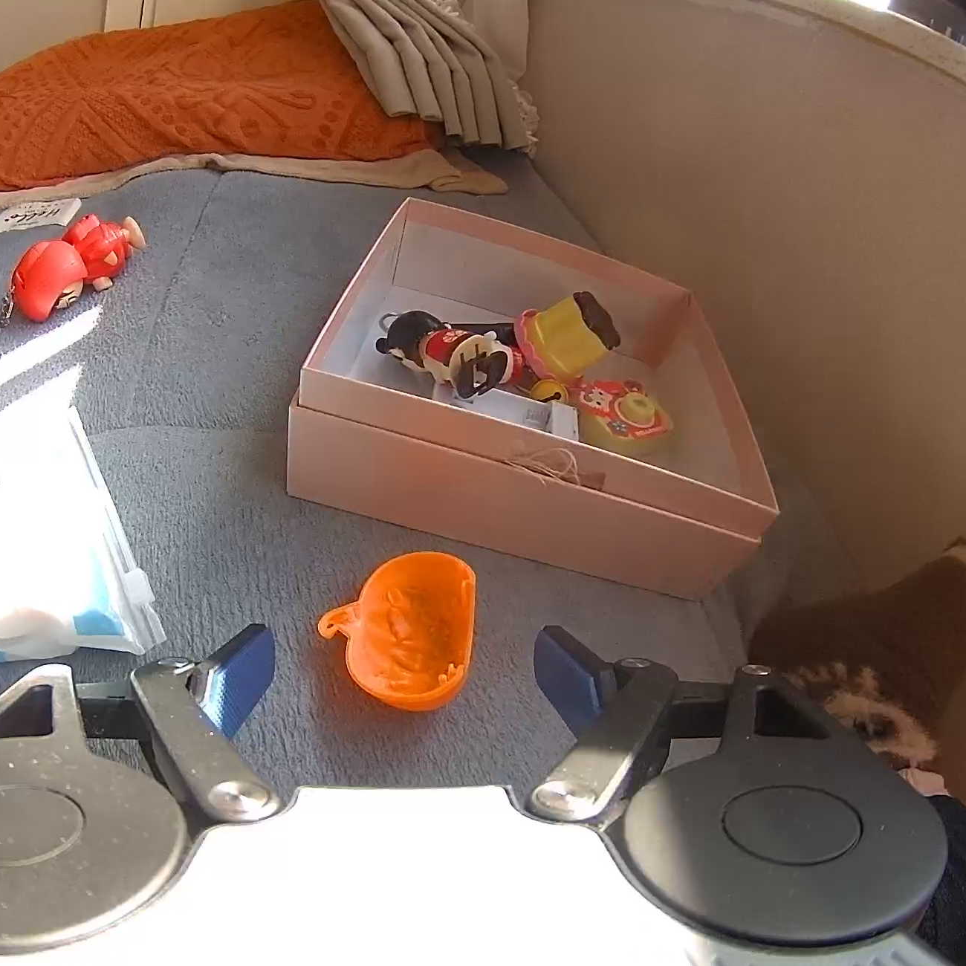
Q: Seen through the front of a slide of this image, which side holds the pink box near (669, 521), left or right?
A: right
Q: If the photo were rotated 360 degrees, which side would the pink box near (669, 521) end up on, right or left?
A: right
